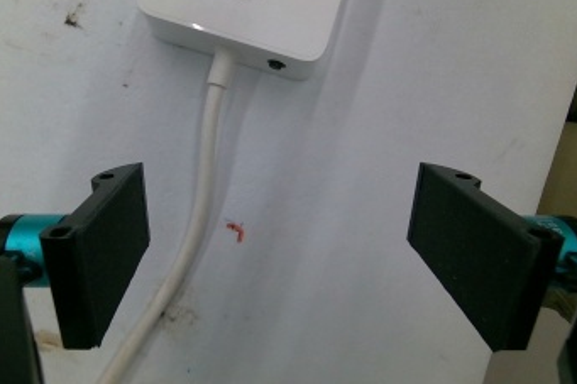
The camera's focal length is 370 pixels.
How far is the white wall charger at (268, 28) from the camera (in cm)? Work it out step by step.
True size ≈ 8.3 cm
Endpoints: (151, 28), (332, 28)
Apparent size = 332 − 151 = 181 px
Distance = focal length × true size ÷ apparent size = 370 × 8.3 ÷ 181 = 17.0 cm
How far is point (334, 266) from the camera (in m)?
0.189
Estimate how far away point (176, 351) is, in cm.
19.0
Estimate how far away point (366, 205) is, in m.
0.189
